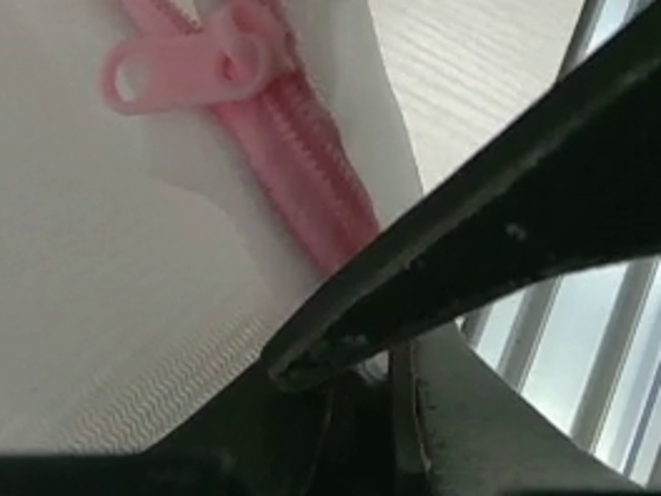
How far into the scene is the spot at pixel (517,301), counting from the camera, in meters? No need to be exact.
0.29 meters.
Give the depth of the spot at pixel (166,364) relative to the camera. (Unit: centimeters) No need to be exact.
27 centimeters.
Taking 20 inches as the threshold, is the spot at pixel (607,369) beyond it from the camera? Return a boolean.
False
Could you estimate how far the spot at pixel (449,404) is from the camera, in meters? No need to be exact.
0.09 meters.
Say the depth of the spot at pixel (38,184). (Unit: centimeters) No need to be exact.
26 centimeters.
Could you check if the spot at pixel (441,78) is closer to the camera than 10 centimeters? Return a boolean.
False
